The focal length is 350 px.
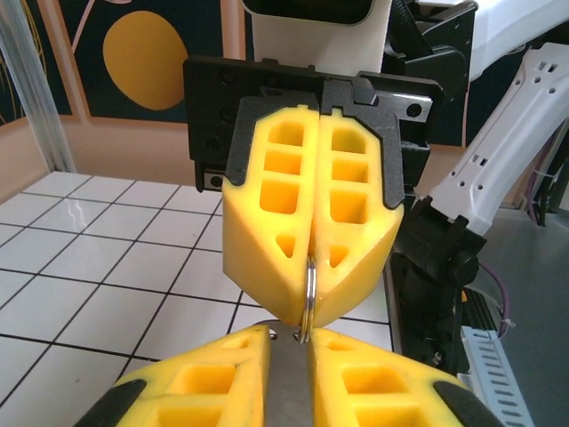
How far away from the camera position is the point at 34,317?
44.1cm

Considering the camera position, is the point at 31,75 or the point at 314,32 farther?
the point at 31,75

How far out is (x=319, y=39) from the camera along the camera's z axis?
13.1 centimetres

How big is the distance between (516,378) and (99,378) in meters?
0.462

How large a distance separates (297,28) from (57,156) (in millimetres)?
858

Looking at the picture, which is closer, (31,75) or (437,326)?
(437,326)

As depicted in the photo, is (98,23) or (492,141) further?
(98,23)

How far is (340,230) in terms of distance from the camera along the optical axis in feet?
0.302

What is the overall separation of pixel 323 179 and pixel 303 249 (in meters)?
0.023

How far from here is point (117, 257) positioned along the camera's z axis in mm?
542

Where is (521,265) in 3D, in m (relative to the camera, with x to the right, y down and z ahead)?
(0.377, 0.079, 0.550)

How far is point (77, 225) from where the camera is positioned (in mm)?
607

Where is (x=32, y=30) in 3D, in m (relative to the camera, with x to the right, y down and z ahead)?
(-0.489, -0.361, 0.681)

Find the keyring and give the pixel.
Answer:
(308, 288)

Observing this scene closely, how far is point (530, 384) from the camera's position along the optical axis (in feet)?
1.265

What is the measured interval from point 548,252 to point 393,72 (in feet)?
1.816

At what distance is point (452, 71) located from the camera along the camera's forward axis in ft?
0.710

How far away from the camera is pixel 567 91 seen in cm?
32.7
